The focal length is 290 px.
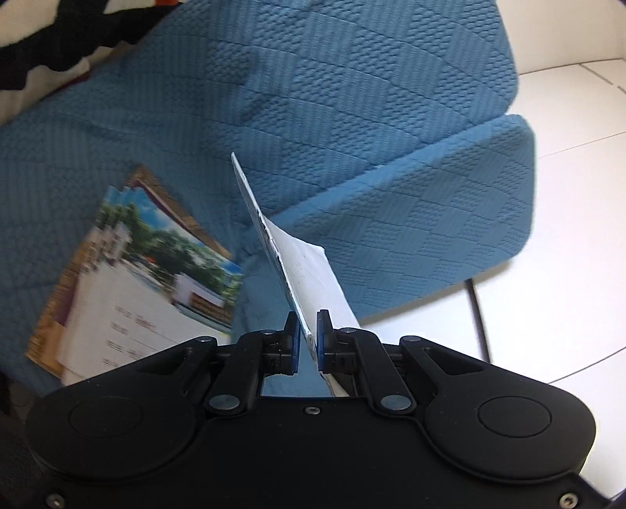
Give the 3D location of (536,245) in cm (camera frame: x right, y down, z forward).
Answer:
(60.5, -1.3, 61.9)

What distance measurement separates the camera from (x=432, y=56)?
30.6 centimetres

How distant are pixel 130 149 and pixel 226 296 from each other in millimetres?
222

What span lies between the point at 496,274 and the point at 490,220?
25.2 cm

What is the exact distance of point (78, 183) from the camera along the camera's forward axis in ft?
0.739

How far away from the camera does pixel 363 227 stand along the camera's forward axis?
476 mm

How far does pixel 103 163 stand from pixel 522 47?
64.32 inches

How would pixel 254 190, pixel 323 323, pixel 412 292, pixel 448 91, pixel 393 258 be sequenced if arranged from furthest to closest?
pixel 412 292 → pixel 393 258 → pixel 254 190 → pixel 448 91 → pixel 323 323

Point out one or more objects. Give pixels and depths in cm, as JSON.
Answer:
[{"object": "photo cover", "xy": [137, 274], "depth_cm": 24.0}, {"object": "dark sofa leg", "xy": [476, 314], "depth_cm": 64.0}, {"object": "blue sofa", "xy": [352, 98], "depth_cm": 35.4}]

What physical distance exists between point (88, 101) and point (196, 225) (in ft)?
0.750

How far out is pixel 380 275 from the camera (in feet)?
1.921

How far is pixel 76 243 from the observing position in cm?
21.7

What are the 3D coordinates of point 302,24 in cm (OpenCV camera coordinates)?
(-1.0, -27.5, 27.9)

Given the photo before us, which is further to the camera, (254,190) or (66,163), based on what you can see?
(254,190)

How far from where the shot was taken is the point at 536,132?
30.40 inches

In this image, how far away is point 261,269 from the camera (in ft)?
1.661

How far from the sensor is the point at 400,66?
320mm
